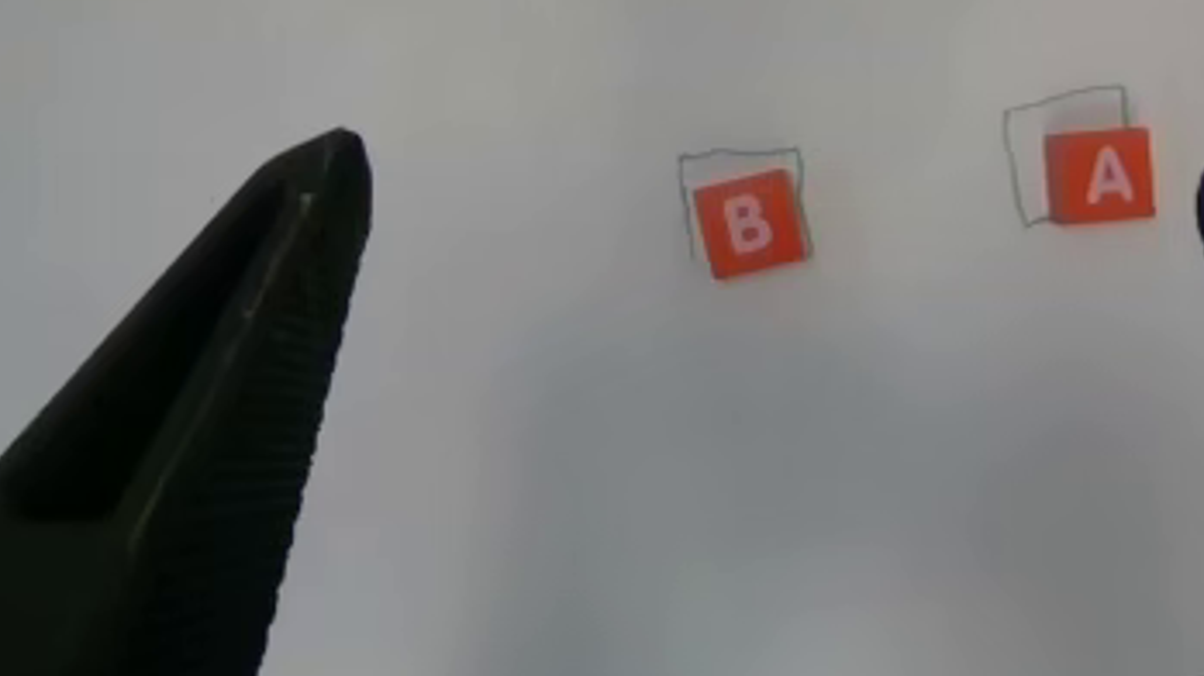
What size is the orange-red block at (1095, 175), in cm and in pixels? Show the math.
Actual size: about 3.1 cm
Opposite edges: (1050, 179), (1150, 172)
Apparent size = sqrt((1150 - 1050)^2 + (179 - 172)^2) = 100 px
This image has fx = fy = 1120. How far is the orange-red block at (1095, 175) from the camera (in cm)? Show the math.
Distance from the camera = focal length * actual size / apparent size = 1120 * 3.1 / 100 = 34.7 cm
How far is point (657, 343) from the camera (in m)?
0.365
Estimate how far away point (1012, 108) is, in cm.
36.8
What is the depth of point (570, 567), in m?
0.365
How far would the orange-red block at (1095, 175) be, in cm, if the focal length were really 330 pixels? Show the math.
Distance from the camera = focal length * actual size / apparent size = 330 * 3.1 / 100 = 10.2 cm
